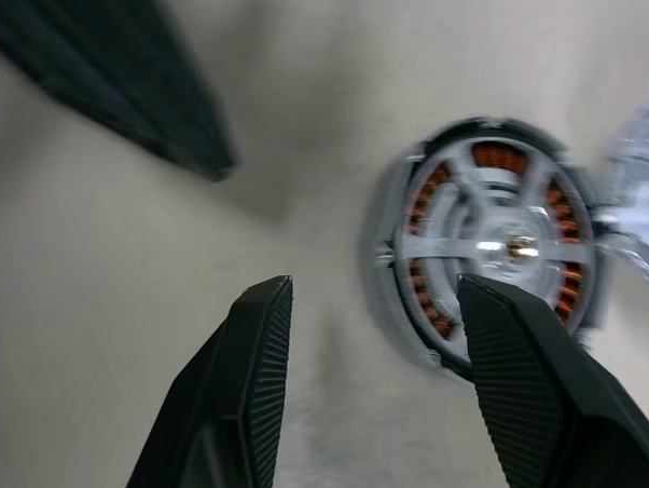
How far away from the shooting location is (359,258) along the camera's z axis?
155mm

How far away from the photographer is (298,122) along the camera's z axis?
154mm

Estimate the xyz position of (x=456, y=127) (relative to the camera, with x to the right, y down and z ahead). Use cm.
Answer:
(4.6, -4.0, 14.8)

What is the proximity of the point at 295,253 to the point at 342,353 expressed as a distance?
0.127ft

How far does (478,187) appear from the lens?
0.489 ft

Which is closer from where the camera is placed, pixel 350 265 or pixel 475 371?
pixel 475 371

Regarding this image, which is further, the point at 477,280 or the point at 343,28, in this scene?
the point at 343,28

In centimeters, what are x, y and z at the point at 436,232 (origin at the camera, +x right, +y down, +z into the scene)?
(3.8, -0.4, 14.3)

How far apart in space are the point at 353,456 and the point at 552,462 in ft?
0.320

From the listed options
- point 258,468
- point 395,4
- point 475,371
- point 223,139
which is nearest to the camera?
point 258,468

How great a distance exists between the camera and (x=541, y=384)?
6.4cm

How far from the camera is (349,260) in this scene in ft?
0.504

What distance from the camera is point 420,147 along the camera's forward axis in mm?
144

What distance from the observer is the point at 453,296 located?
14.1 centimetres

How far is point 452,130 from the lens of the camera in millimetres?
148

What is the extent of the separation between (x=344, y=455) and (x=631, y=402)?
0.346ft

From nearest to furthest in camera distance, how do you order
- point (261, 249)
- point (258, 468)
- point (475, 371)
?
point (258, 468)
point (475, 371)
point (261, 249)

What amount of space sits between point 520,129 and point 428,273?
65mm

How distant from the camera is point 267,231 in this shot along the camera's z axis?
14.5 centimetres

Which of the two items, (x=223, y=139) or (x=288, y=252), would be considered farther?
(x=288, y=252)

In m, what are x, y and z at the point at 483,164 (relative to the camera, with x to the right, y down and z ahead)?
(0.057, -0.028, 0.153)

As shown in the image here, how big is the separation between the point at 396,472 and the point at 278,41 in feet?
0.527
